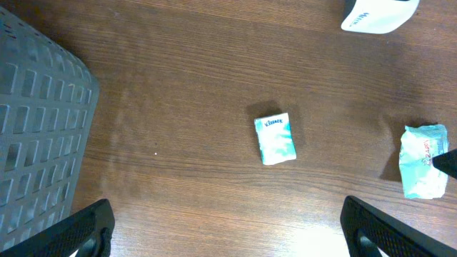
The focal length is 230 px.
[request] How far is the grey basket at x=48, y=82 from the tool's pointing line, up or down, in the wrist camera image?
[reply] Up by 9 mm.
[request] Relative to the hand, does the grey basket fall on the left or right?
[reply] Left.
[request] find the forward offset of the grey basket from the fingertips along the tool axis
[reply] 171 mm.
